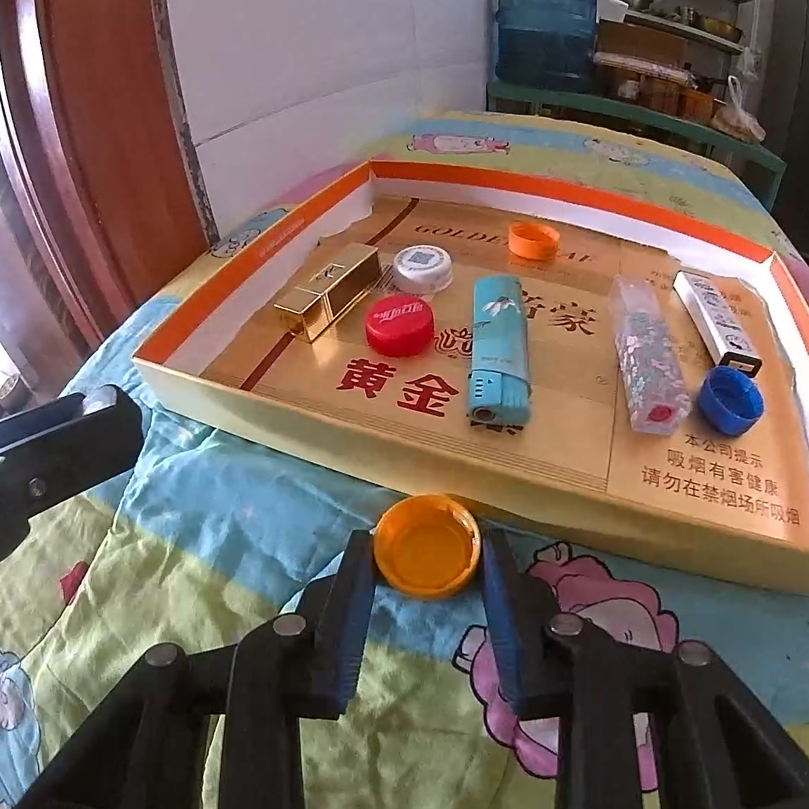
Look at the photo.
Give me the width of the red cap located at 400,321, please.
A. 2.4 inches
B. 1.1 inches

B

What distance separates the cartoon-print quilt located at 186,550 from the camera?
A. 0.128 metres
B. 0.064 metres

A

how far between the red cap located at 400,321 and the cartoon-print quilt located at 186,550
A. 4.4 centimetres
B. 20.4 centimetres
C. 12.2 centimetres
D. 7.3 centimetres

C

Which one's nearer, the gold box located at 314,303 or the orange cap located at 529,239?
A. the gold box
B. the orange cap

A

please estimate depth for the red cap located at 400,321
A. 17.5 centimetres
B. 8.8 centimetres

A

